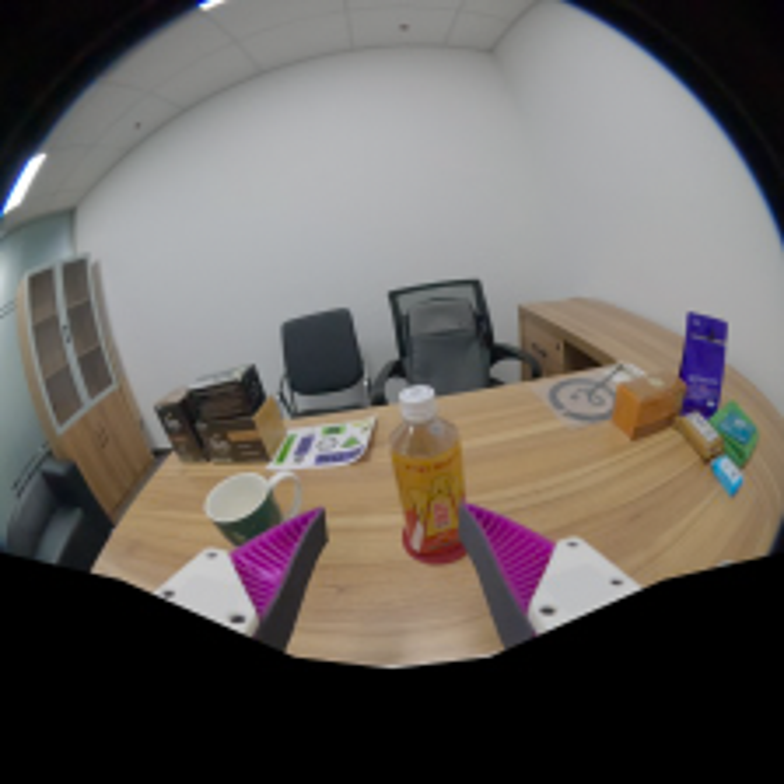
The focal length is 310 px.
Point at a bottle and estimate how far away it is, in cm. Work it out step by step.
Location: (425, 446)
Endpoints: (398, 478), (461, 470)
Apparent span = √((461 − 398)² + (478 − 470)²) = 64 px
Actual span ≈ 5.3 cm
Distance = focal length × actual span ÷ apparent span = 310 × 5.3 ÷ 64 = 25.7 cm
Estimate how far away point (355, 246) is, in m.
1.43
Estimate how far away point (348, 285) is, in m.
1.51
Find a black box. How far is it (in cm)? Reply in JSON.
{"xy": [232, 393], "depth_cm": 47.0}
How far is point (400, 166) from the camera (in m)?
1.26
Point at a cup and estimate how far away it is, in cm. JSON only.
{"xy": [239, 498], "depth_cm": 33.3}
